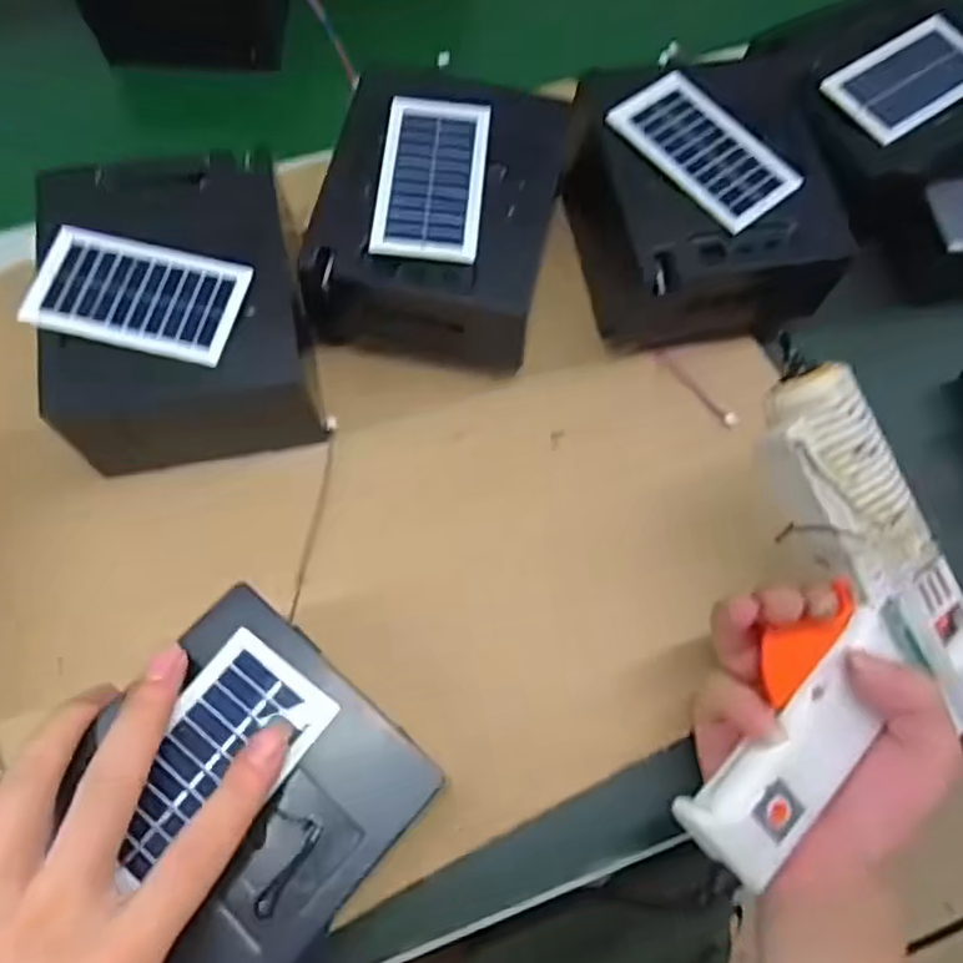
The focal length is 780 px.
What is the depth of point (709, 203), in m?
0.390
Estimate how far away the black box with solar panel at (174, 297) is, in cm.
39.8
